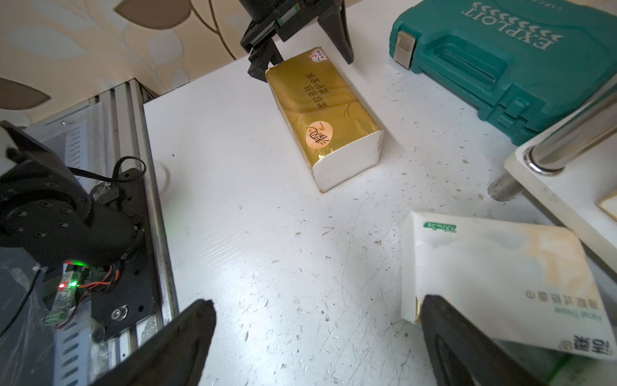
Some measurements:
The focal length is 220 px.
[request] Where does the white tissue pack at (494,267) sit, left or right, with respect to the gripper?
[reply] right
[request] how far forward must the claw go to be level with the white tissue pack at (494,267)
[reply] 2.7 inches
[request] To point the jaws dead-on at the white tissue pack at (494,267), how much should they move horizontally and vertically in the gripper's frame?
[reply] right: 5.8 inches, down: 1.7 inches
